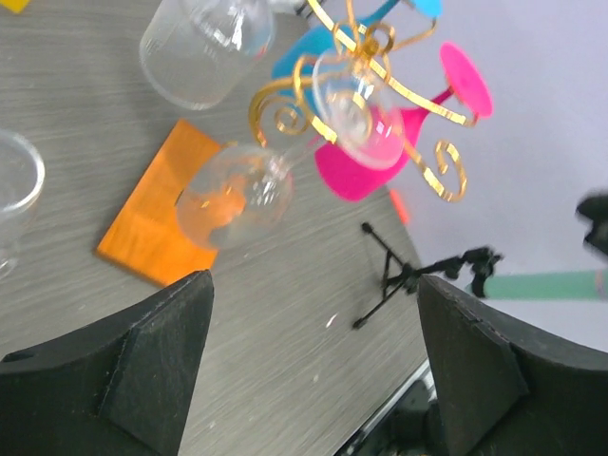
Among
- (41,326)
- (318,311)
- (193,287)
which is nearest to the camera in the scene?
(193,287)

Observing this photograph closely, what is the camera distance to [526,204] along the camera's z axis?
687mm

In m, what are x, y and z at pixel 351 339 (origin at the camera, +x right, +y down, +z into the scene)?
(0.073, 0.171, 0.627)

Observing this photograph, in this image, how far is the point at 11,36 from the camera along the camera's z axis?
18.50 inches

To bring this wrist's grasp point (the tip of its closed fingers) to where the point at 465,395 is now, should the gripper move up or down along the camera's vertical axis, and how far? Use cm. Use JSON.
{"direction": "down", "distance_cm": 2.3}

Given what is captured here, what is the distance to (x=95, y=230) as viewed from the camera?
454mm

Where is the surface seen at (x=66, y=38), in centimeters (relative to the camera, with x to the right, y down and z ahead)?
(-29.0, -23.1, 50.8)

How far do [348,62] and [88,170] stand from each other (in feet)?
1.17

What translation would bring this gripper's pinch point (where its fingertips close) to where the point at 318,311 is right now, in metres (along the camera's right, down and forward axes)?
(0.019, 0.104, 0.458)

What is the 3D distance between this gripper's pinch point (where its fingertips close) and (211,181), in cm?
16.2

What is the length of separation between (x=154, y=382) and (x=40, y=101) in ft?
1.58

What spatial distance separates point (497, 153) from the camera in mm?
698

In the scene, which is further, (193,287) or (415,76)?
(415,76)

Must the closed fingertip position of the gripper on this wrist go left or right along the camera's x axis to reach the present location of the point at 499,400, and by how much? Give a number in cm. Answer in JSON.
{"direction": "right", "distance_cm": 3.6}

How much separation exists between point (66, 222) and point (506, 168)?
0.66 meters

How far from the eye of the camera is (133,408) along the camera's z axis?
8.8cm

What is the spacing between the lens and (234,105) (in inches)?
25.23

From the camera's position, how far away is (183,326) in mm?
120

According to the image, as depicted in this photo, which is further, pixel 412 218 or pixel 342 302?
pixel 412 218

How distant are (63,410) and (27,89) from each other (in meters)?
0.51

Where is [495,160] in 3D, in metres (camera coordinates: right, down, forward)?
(0.336, -0.119, 0.703)

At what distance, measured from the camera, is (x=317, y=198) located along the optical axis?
68.7cm

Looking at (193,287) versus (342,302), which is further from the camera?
(342,302)

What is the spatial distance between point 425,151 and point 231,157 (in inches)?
23.18

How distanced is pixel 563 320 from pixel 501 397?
0.76 m

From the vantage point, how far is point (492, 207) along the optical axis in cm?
72.8

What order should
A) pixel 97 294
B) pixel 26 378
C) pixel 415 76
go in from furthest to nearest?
pixel 415 76, pixel 97 294, pixel 26 378
